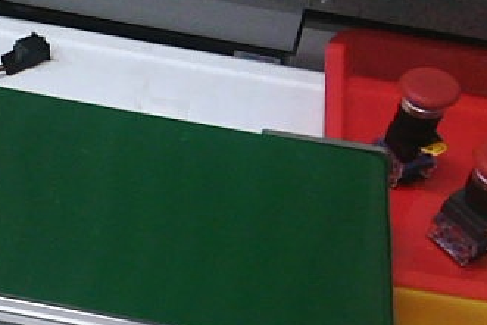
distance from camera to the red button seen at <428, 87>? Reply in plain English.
Close to 18.2 inches.

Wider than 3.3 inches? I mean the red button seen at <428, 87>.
no

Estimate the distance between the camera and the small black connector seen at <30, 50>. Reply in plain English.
22.1 inches from the camera.

